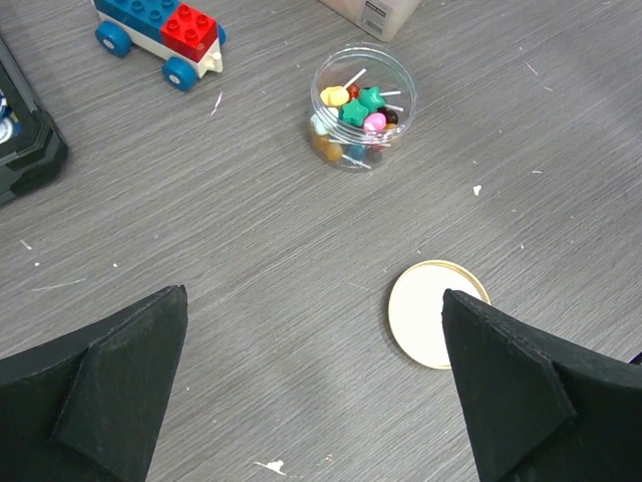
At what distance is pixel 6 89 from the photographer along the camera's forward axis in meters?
0.301

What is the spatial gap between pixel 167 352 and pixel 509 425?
0.311 feet

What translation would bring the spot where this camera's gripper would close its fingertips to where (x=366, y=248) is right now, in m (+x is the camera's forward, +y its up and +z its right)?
(0.208, 0.013, 0.040)

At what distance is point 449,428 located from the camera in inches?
12.86

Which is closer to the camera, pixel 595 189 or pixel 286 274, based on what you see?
pixel 286 274

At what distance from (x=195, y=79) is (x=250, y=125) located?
0.191 feet

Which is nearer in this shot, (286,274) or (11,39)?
(286,274)

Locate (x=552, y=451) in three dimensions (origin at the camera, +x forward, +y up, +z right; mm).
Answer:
(79, -39, 43)

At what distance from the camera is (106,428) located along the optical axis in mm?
93

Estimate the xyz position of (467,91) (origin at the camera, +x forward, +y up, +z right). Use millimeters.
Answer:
(415, 143, 141)

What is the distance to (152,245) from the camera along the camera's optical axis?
334 millimetres

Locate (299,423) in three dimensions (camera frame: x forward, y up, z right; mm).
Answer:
(314, -133, -16)

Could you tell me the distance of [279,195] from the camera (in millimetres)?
360

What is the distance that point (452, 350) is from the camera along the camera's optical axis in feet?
0.447

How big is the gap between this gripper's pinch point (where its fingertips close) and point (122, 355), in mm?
66

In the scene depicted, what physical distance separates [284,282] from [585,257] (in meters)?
0.268

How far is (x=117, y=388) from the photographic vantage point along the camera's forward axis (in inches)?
3.85

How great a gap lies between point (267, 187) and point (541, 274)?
0.808 feet

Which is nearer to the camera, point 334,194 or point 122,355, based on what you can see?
point 122,355

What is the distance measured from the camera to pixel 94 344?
0.296ft

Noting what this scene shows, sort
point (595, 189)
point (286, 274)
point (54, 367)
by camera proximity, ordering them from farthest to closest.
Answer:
point (595, 189) > point (286, 274) > point (54, 367)

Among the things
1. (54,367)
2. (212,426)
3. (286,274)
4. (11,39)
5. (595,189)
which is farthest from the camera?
(595,189)

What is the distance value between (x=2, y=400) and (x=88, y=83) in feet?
1.215

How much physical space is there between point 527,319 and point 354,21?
1.031 ft

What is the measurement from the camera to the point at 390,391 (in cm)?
32.8

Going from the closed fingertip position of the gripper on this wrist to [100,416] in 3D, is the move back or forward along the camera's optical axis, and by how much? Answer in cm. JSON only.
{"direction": "back", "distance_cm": 5.9}

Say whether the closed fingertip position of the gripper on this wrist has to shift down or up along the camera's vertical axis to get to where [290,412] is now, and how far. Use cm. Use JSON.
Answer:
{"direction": "down", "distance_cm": 10.6}
